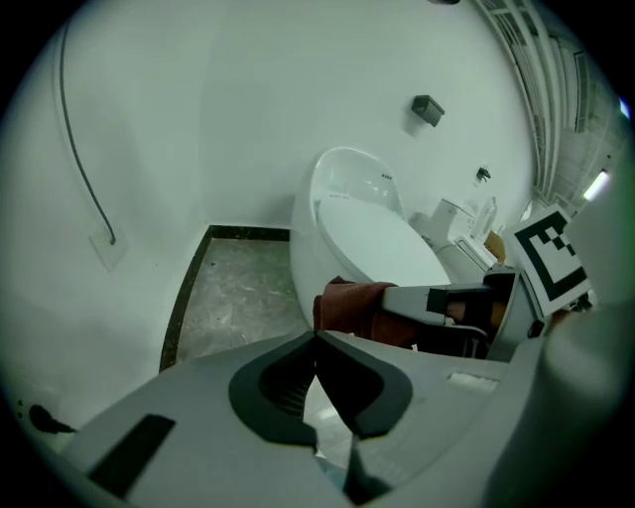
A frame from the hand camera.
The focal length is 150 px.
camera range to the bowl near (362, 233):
13.0 in.
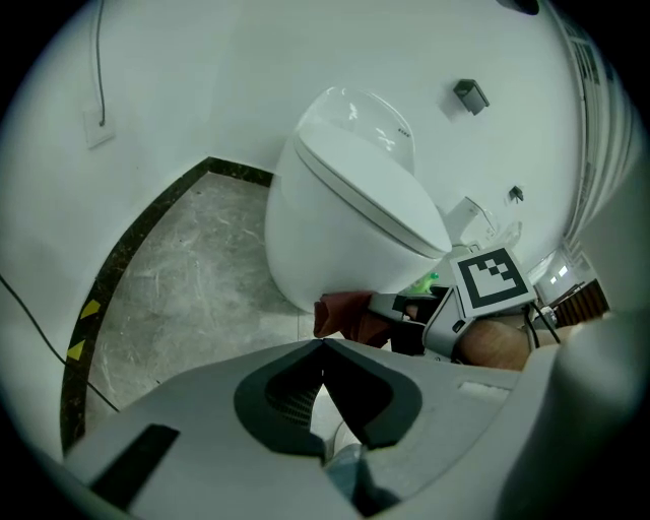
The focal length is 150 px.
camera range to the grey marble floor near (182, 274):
14.7 in.
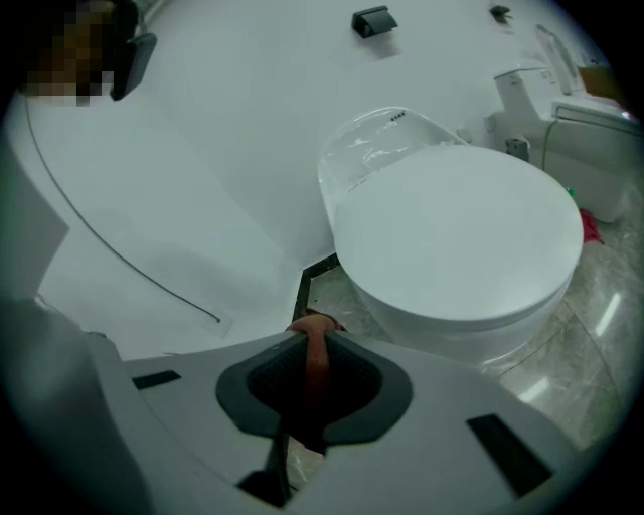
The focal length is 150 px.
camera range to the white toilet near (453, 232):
4.7 in.
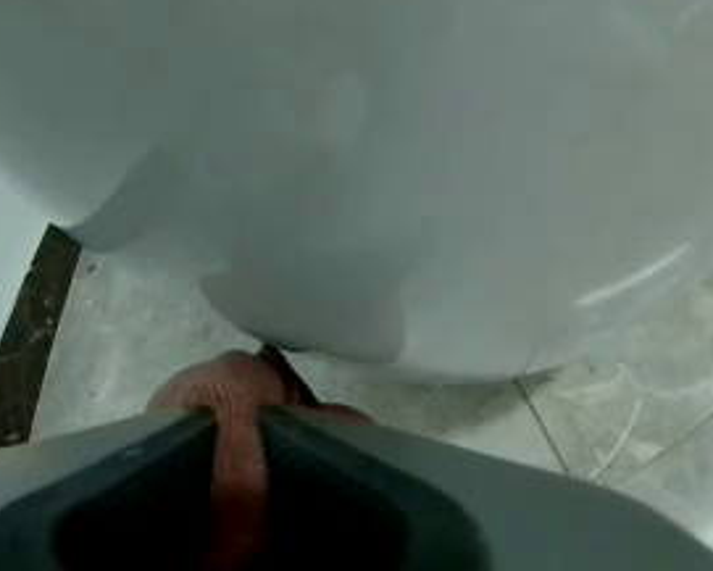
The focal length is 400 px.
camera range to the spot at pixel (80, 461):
2.6 in.
